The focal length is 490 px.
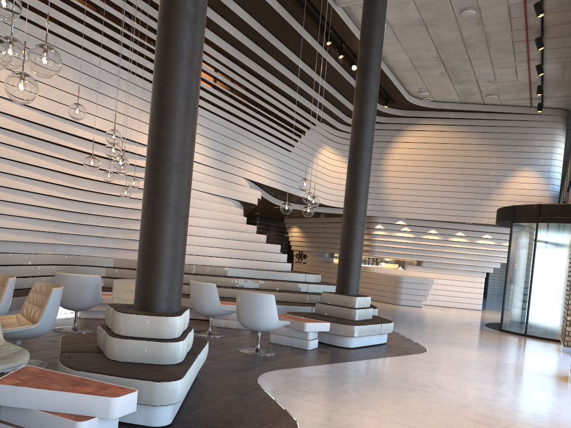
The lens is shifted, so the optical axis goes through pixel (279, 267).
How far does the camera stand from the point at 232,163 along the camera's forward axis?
34.8ft

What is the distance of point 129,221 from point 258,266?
2.59 m

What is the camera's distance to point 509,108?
46.7 feet

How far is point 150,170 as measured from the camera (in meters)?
3.83

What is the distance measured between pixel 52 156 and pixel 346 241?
452 cm

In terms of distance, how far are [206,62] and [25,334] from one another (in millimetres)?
7114

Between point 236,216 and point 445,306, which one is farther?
point 445,306

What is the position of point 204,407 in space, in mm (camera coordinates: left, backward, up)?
(590, -3872, -1107)

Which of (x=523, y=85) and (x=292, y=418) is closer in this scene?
(x=292, y=418)

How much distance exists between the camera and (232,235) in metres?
9.77

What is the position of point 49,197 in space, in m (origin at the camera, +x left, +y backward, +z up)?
(3.45, -7.35, 1.04)

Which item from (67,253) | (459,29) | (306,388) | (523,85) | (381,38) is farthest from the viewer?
(523,85)

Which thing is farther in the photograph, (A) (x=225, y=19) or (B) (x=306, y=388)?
(A) (x=225, y=19)

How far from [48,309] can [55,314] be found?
13 centimetres

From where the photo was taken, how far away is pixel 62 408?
278 centimetres

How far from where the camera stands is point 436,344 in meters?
8.15

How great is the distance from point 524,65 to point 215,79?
7204 millimetres

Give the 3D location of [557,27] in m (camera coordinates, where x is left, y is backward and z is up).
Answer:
(-5.41, -9.56, 4.67)

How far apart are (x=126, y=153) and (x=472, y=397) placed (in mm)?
6347

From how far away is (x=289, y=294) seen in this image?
9.09 meters

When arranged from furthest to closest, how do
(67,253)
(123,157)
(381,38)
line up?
(67,253) > (381,38) > (123,157)

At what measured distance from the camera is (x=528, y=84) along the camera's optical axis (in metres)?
12.6

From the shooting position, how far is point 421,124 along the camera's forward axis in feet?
49.3
